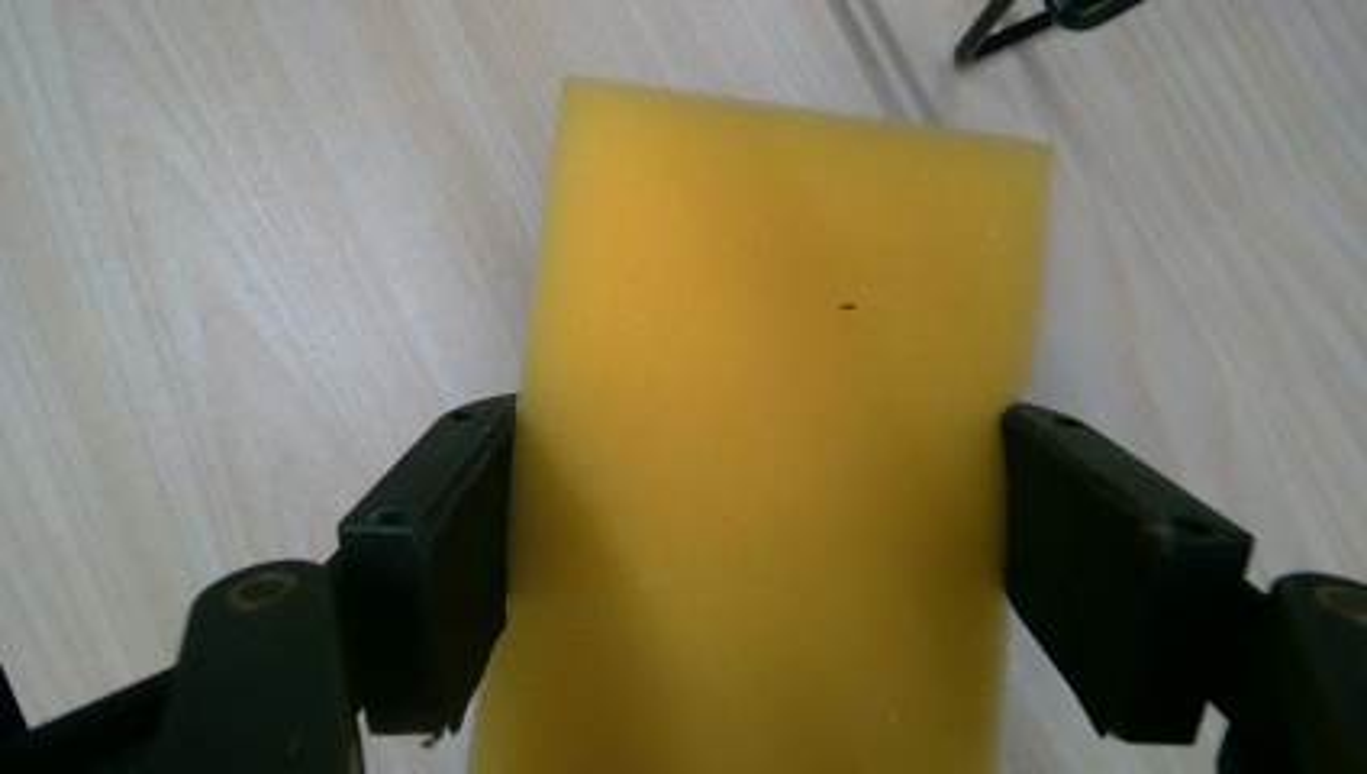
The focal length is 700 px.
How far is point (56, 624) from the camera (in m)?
0.148
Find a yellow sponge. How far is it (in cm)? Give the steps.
Position in the image: (791, 269)
Endpoints: (522, 425), (1002, 485)
Size in the image = √((1002 - 522)² + (485 - 425)²) = 484 px
True size ≈ 5.7 cm
Distance = focal length × true size / size in the image = 700 × 5.7 / 484 = 8.2 cm
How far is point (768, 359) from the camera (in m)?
0.080
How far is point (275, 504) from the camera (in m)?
0.152
